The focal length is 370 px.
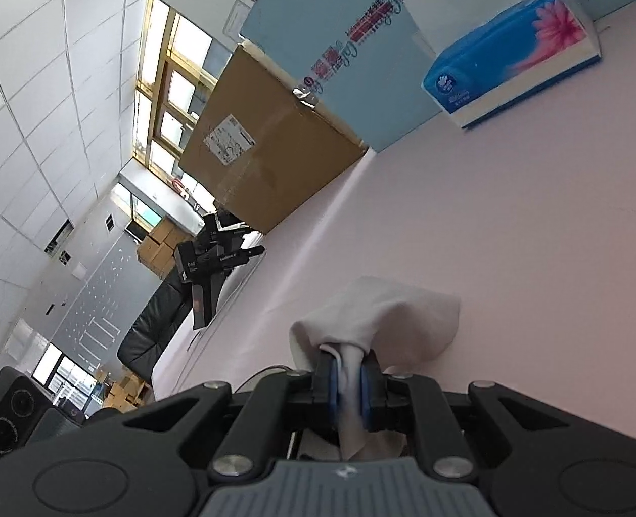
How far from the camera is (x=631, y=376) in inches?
3.19

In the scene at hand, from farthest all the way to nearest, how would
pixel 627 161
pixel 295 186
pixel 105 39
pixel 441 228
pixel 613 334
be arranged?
pixel 105 39 > pixel 295 186 > pixel 441 228 > pixel 627 161 > pixel 613 334

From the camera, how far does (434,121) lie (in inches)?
18.60

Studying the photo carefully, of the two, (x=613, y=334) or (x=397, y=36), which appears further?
(x=397, y=36)

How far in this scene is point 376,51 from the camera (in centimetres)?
42.9

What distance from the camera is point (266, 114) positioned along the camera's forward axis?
2.078ft

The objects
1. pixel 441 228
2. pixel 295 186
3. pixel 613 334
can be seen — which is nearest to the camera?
pixel 613 334

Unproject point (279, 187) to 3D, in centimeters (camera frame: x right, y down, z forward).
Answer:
(-7.8, -14.3, 75.3)

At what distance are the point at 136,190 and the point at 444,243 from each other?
6118 millimetres

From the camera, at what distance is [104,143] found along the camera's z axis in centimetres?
458.5

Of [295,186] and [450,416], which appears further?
[295,186]

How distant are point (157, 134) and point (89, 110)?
1.463 metres

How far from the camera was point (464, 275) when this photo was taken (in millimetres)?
201

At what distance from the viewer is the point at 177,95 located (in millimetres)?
4409

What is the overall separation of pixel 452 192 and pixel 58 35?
3.793 m

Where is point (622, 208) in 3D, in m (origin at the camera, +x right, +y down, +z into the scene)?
(0.134, -0.023, 0.125)

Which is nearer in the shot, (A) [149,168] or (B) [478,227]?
(B) [478,227]

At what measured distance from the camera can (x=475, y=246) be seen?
0.213m

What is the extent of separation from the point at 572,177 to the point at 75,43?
4.078m

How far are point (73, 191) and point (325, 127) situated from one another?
544.1cm

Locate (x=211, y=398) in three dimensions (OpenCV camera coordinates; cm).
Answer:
(-2.6, 3.3, 8.4)

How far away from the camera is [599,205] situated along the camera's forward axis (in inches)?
5.49

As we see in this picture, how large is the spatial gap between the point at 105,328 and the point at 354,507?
5914 mm
